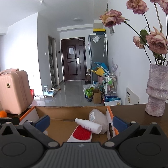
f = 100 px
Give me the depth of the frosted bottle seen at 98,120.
approximately 29.2 centimeters
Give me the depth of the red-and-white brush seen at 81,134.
approximately 23.3 centimeters
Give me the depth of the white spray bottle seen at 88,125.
approximately 25.8 centimeters
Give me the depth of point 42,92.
approximately 272.2 centimeters
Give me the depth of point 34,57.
approximately 244.8 centimeters
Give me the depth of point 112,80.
approximately 179.7 centimeters
